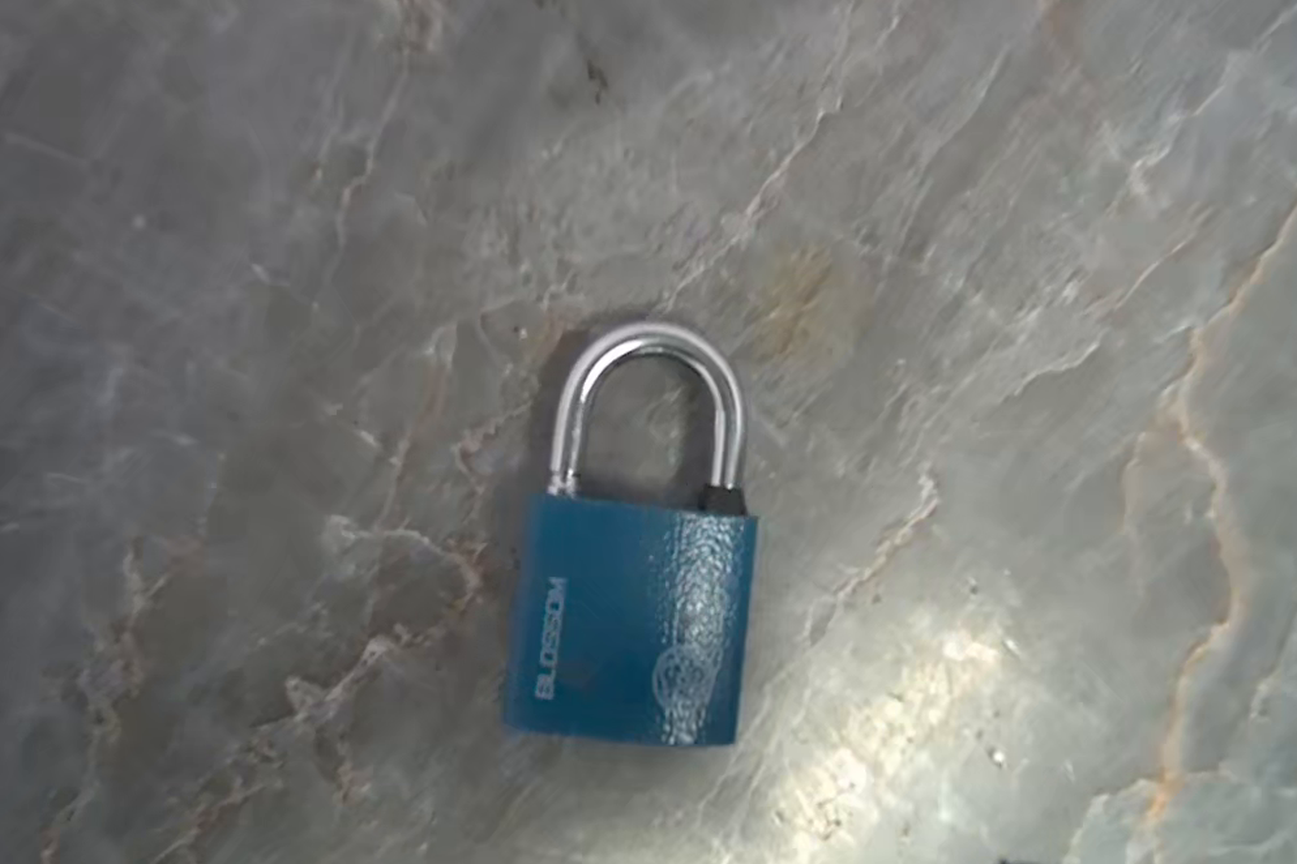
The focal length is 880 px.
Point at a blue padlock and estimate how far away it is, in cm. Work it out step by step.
Location: (634, 580)
Endpoints: (529, 520), (755, 543)
Span in pixels = √((755 − 529)² + (543 − 520)²) = 227 px
Physical span ≈ 3.6 cm
Distance = focal length × physical span ÷ span in pixels = 880 × 3.6 ÷ 227 = 14.0 cm
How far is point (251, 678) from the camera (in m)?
0.143
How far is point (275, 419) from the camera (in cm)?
14.5
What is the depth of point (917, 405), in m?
0.157
